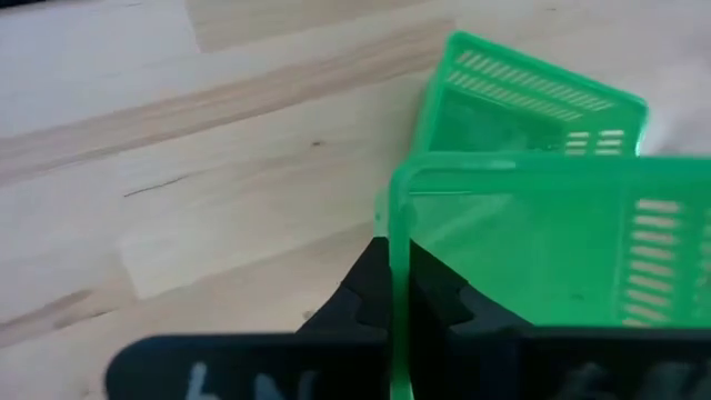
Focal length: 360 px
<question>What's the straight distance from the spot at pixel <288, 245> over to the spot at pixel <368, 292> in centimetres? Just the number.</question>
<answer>18.1</answer>
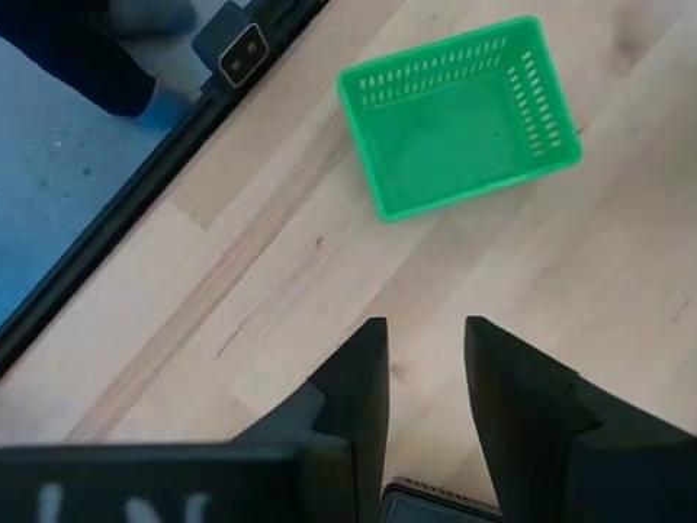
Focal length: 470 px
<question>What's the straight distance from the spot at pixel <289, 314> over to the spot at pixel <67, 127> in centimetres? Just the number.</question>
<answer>113.4</answer>
